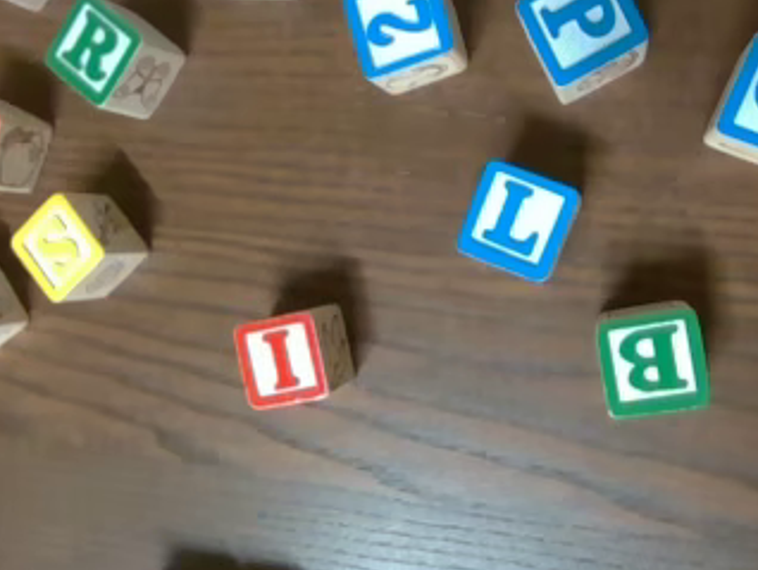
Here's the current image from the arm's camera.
Operator: Reading the image from its top edge downward, does the green-lettered cube at (x=651, y=344) come after the yellow-topped cube at (x=79, y=246)? Format: JSON
Robot: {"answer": "yes"}
Operator: Which of the white blue-L cube at (x=582, y=22) or the green-lettered cube at (x=651, y=344) would a wiper moving downward from the image's top border reach sooner? Format: JSON
Robot: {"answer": "the white blue-L cube"}
Operator: Taking x to grow rightward, would the offset dx = x_centre - x_object for the yellow-topped cube at (x=79, y=246) be positive or negative? Format: JSON
Robot: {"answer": "positive"}
Operator: When the white blue-L cube at (x=582, y=22) is spotted before the yellow-topped cube at (x=79, y=246) during a straight side-to-side glance across the photo, toward which side, right or left, is the glance moving? Format: JSON
Robot: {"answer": "left"}
Operator: Suppose the planner mirrors the frame horizontally. Which side, left or right, holds the white blue-L cube at (x=582, y=22)? Format: JSON
Robot: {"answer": "left"}
